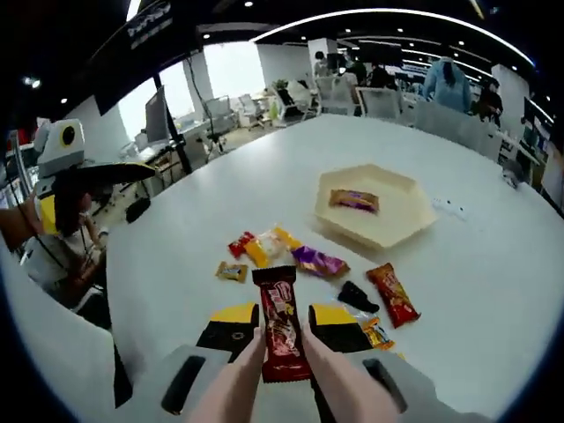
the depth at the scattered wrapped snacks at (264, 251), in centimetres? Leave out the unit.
24.2
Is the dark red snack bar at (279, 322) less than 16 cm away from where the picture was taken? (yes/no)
Yes.
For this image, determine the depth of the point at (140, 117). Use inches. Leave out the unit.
98.9
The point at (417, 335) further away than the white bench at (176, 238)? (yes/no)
No.
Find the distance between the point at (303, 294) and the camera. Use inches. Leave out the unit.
7.8
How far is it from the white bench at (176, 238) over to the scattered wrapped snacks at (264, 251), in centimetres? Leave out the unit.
15.1
